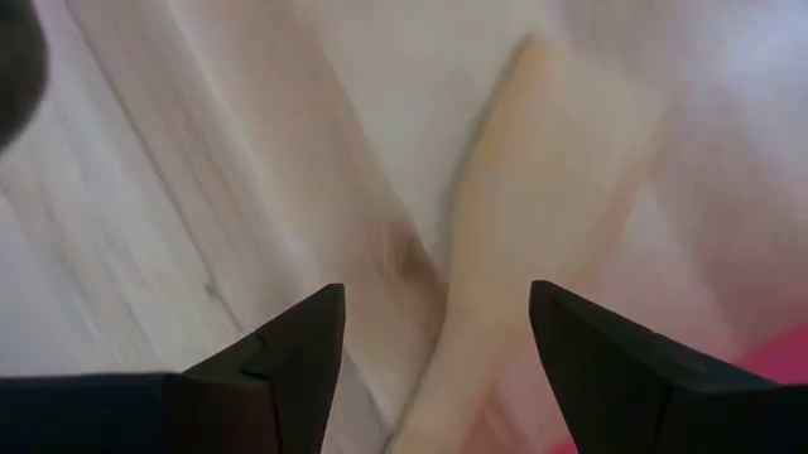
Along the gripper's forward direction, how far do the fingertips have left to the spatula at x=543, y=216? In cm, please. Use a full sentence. Along where the gripper points, the separation between its tips and the spatula at x=543, y=216 is 5.3 centimetres.
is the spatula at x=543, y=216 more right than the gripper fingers yes
